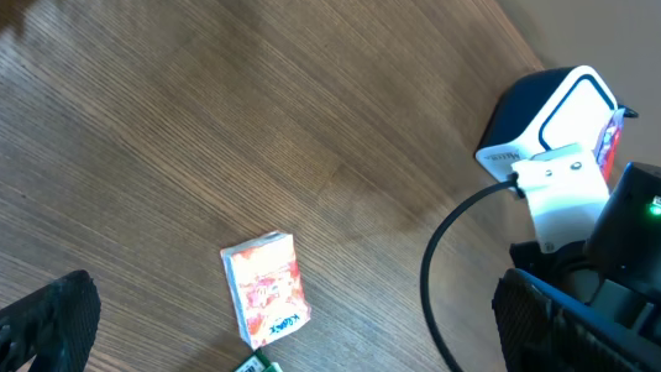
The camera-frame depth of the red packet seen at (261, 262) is 29.3 centimeters.
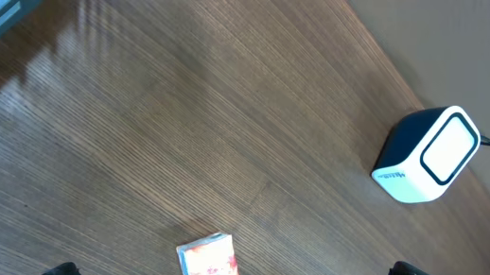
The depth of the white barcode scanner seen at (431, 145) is 39.2 centimeters.
